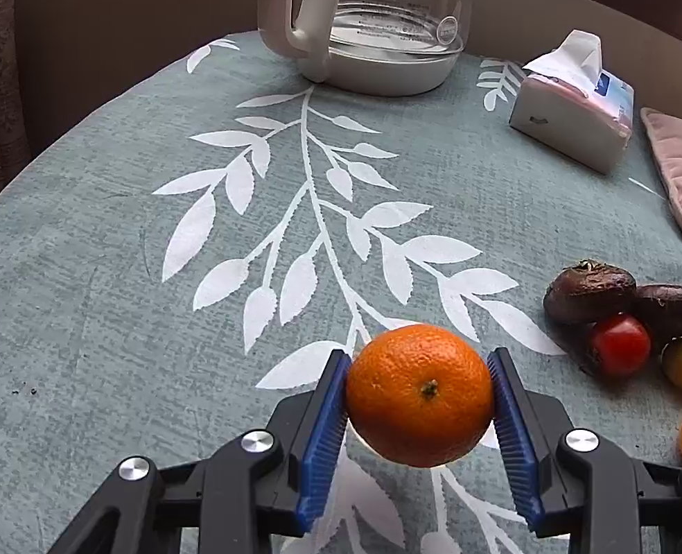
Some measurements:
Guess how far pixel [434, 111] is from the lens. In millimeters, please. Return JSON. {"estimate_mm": 300}
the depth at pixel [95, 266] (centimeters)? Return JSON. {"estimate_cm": 16.8}
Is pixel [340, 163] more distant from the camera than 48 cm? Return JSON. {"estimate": false}
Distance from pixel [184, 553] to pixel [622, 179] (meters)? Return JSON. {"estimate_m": 0.353}
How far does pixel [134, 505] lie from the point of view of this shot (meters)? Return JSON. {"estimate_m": 0.063}
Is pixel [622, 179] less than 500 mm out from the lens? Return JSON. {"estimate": true}
